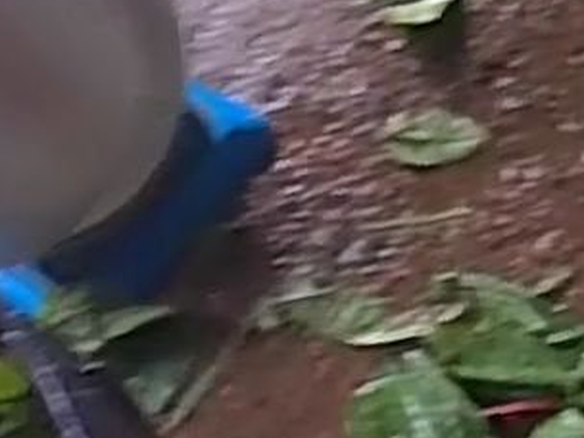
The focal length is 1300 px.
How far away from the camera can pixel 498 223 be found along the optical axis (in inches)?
30.32

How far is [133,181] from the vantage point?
76.4 centimetres

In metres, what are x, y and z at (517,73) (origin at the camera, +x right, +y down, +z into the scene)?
(0.143, -0.092, 0.818)

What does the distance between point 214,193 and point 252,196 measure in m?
0.027

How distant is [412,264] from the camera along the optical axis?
77.1cm

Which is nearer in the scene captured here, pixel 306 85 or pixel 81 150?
pixel 81 150

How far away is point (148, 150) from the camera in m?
0.768

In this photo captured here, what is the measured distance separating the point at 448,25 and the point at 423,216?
135 mm

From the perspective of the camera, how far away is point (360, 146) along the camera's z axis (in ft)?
2.670

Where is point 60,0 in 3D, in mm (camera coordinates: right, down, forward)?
(-126, -120, 732)

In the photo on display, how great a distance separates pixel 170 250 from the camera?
767 mm

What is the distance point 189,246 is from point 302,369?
9.7 centimetres

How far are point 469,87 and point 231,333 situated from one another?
0.218 metres

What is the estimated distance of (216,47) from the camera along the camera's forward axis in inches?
34.04

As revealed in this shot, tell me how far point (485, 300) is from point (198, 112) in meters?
0.208

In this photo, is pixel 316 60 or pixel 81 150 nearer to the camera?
pixel 81 150

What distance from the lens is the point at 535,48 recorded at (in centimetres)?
82.2

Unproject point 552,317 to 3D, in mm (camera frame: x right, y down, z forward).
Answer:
(150, 57, 742)

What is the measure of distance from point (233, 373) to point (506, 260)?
171mm

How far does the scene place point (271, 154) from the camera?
81.9 centimetres
